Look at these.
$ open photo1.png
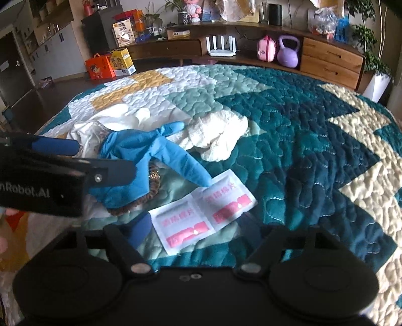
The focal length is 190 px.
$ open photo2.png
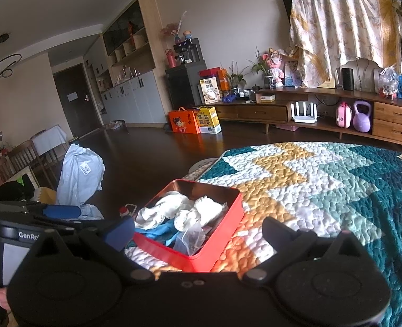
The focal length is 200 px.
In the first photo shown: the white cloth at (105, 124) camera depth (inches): 9.8
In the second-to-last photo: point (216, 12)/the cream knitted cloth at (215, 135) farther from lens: point (216, 12)
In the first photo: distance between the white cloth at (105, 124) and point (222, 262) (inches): 9.4
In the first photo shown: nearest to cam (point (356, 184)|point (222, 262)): point (222, 262)
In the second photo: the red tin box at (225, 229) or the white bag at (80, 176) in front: red tin box
